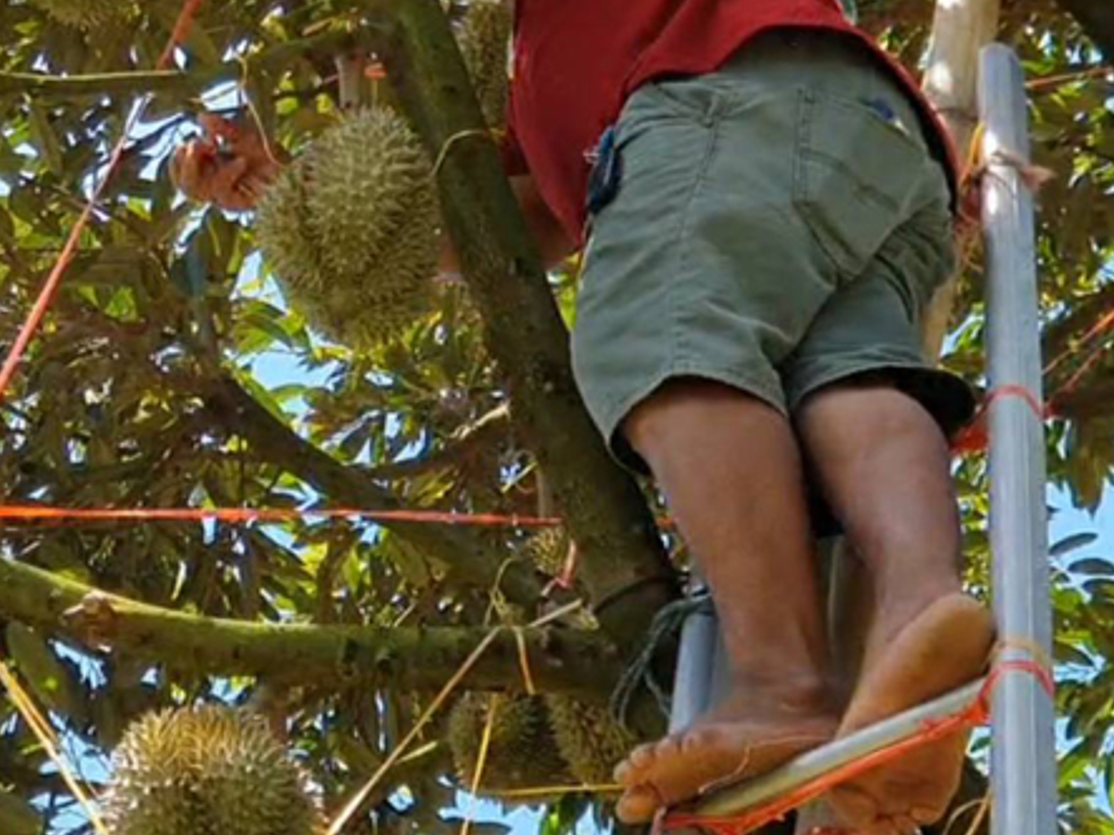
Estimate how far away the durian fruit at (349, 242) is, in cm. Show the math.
Edges: (358, 107), (358, 350)
Real size ~ 25.5 cm
Apparent size = 350 - 107 = 243 px
Focal length ~ 2820 px
Distance = focal length * real size / apparent size = 2820 * 25.5 / 243 = 295.9 cm
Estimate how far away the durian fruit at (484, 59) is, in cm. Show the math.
Edges: (486, 3), (486, 124)
Real size ~ 15.1 cm
Apparent size = 124 - 3 = 121 px
Distance = focal length * real size / apparent size = 2820 * 15.1 / 121 = 351.9 cm
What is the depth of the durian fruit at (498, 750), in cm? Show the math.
Edges: (445, 744), (556, 744)
Real size ~ 12.5 cm
Apparent size = 556 - 445 = 111 px
Distance = focal length * real size / apparent size = 2820 * 12.5 / 111 = 317.6 cm
